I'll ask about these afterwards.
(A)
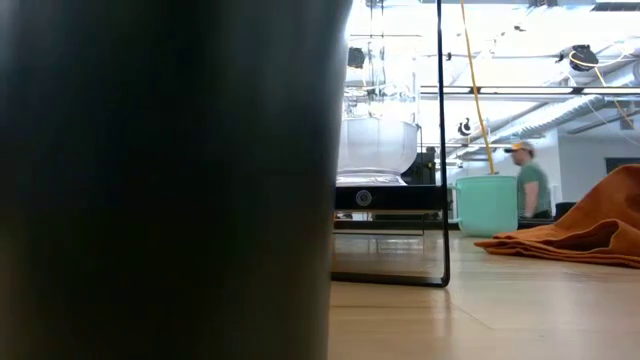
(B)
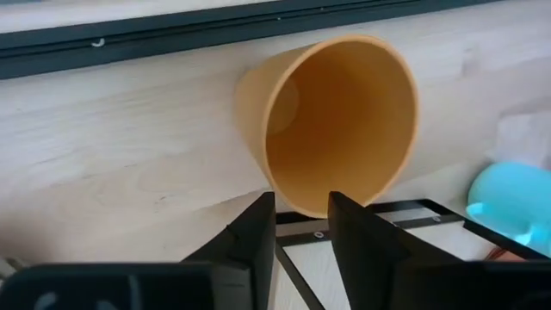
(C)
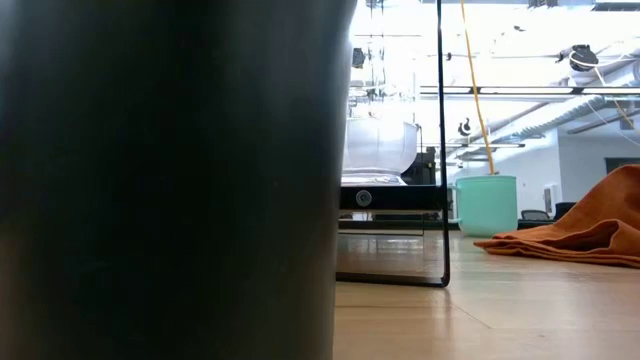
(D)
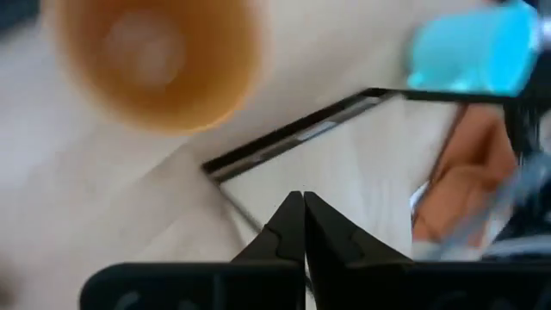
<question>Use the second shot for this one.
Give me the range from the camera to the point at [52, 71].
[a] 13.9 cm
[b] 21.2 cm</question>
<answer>a</answer>
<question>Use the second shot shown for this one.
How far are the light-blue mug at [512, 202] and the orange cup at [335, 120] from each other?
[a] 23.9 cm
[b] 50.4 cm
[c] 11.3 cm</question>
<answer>a</answer>
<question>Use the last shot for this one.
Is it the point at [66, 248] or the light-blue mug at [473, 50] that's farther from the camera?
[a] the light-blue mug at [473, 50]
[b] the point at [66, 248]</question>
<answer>a</answer>
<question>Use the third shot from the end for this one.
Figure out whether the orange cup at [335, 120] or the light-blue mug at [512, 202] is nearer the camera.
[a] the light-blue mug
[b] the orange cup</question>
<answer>b</answer>
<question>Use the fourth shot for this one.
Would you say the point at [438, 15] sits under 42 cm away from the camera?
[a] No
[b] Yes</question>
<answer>b</answer>
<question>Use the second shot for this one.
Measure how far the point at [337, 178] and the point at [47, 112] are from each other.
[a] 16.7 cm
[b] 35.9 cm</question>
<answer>a</answer>
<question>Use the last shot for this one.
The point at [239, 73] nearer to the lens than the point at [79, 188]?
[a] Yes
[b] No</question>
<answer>a</answer>
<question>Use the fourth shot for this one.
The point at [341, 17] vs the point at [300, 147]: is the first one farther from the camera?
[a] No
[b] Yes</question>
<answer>b</answer>
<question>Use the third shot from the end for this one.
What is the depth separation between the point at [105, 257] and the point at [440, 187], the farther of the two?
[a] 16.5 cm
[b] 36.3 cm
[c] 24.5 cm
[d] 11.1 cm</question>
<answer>d</answer>
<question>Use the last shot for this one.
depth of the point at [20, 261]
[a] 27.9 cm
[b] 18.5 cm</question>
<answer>b</answer>
